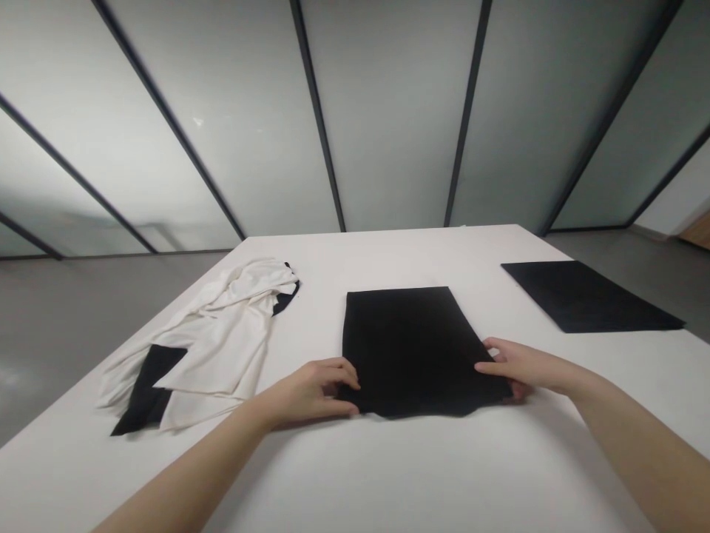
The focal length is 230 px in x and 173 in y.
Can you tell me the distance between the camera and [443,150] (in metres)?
1.66

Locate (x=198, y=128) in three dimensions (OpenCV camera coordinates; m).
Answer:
(-1.121, -1.327, 1.792)

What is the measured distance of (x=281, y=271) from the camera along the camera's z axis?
74.5 cm

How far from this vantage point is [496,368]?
0.36 meters

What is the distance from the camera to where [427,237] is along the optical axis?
92.1 centimetres

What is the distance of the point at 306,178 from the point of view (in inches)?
78.40

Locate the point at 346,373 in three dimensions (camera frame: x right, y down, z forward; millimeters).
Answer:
(-12, 232, 377)

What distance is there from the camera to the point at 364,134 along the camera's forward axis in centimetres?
161.7

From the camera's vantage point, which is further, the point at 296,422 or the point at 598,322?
the point at 598,322

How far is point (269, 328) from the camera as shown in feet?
1.83

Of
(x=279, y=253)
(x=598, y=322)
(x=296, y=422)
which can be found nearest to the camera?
(x=296, y=422)

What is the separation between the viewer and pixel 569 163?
69.00 inches

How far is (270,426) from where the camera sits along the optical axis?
0.34 metres

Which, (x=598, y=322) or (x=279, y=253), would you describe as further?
(x=279, y=253)

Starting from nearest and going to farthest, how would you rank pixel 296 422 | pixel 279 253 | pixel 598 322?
pixel 296 422 → pixel 598 322 → pixel 279 253

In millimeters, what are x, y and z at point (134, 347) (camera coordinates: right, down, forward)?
(-474, 231, 544)

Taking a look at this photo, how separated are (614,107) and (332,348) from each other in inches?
102.84

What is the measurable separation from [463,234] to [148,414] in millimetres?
1064

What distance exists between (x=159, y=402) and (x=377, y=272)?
0.56 metres

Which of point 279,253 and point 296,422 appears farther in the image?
point 279,253

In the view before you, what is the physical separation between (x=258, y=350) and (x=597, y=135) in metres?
2.77

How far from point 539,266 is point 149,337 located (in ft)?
3.48

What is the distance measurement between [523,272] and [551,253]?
0.23 m
